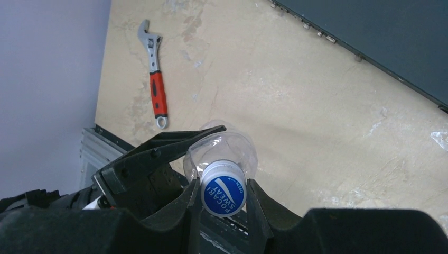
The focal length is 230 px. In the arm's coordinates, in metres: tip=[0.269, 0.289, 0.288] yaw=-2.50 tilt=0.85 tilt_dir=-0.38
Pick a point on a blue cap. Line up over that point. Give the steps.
Blue cap: pixel (224, 196)
Where the gripper would land: (309, 145)
Error right in the picture ≈ 0.010 m, after correcting for the viewing angle (in raw pixels, the point is left of the landing spot)
Error up in the picture ≈ 0.000 m
Picture right, in the arm's axes = (cos(yaw), sin(yaw)) = (cos(-2.50), sin(-2.50)) = (-0.801, -0.598)
Picture up, in the arm's axes = (-sin(yaw), cos(yaw)) = (0.598, -0.801)
Move = error right × picture right + error up × picture up = 0.010 × (-0.801, -0.598) + 0.000 × (0.598, -0.801) = (-0.008, -0.006) m
Target = tip + move = (0.269, 0.289) + (-0.008, -0.006) = (0.261, 0.283) m
Distance to move = √((-0.008)² + (-0.006)²) = 0.010 m
Already lined up (within 0.02 m)? 0.010 < 0.02, so yes
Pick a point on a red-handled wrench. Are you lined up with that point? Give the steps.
Red-handled wrench: pixel (158, 90)
Where the gripper would land: (309, 145)
Error right in the picture ≈ -0.329 m
Error up in the picture ≈ 0.112 m
Picture right, in the arm's axes = (cos(yaw), sin(yaw)) = (cos(-2.50), sin(-2.50)) = (-0.801, -0.598)
Picture up, in the arm's axes = (-sin(yaw), cos(yaw)) = (0.598, -0.801)
Move = error right × picture right + error up × picture up = -0.329 × (-0.801, -0.598) + 0.112 × (0.598, -0.801) = (0.331, 0.107) m
Target = tip + move = (0.269, 0.289) + (0.331, 0.107) = (0.600, 0.396) m
Distance to move = √(0.331² + 0.107²) = 0.348 m
Lined up (within 0.02 m)? 0.348 ≥ 0.02, so no
